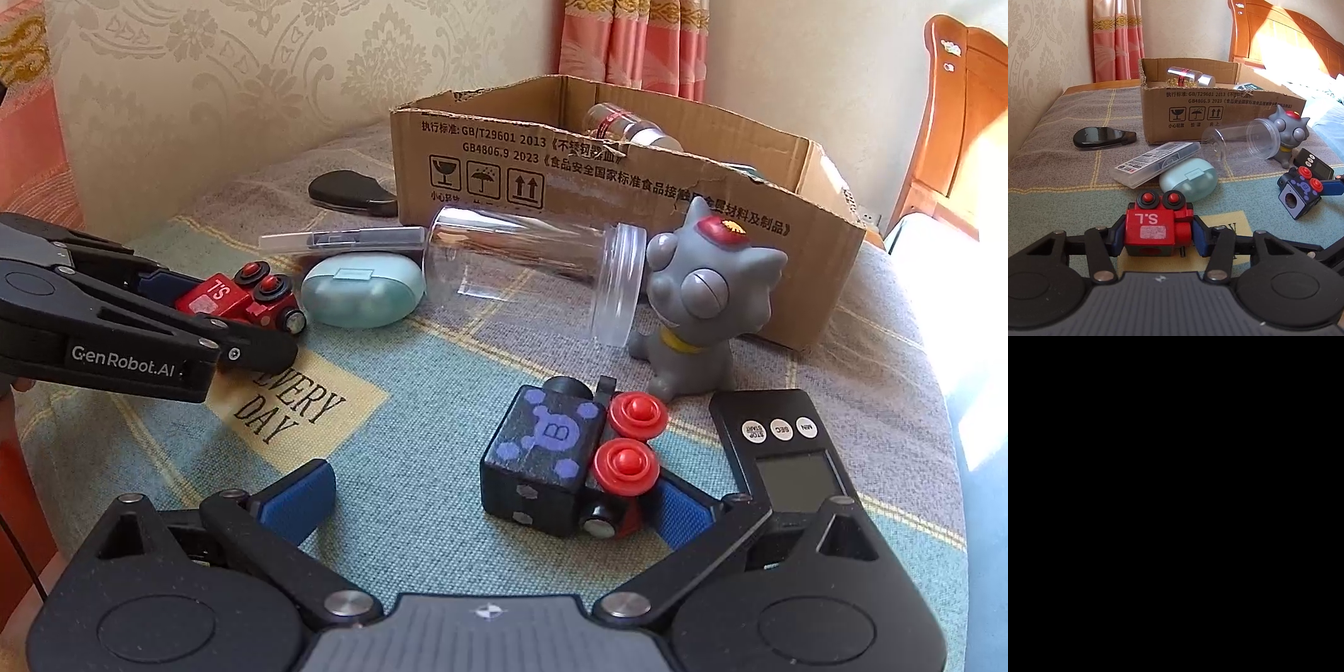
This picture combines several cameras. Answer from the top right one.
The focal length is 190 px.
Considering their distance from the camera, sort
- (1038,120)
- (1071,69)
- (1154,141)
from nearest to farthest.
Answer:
(1154,141) < (1038,120) < (1071,69)

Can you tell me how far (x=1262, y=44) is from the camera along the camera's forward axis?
1141 millimetres

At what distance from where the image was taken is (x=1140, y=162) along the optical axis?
0.19 m

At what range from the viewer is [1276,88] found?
31.4 centimetres

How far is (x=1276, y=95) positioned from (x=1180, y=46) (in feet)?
4.39

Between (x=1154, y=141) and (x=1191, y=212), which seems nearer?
(x=1191, y=212)

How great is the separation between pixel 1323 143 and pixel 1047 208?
0.47 metres

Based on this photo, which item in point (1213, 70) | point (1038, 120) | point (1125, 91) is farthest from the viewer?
point (1213, 70)

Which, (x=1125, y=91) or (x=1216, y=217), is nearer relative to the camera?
(x=1216, y=217)

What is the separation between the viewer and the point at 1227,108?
23.3cm

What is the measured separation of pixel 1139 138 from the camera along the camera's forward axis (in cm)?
26.3

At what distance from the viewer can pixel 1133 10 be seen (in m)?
0.73

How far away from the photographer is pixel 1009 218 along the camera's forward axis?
0.470 feet

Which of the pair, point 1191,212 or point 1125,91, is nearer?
point 1191,212

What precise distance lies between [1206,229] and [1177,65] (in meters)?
0.41

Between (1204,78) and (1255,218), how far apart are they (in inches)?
10.41

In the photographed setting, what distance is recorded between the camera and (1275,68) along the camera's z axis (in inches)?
46.44

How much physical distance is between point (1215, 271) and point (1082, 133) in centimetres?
24.8

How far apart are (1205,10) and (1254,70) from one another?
3.987 feet

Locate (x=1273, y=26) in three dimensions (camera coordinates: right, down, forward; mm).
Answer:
(816, -1147, 1096)

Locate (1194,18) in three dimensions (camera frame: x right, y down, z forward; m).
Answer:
(0.167, -1.136, 1.130)

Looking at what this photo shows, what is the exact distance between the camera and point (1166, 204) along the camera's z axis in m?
0.14

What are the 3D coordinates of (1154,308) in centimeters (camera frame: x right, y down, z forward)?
(-0.5, 4.1, 4.5)
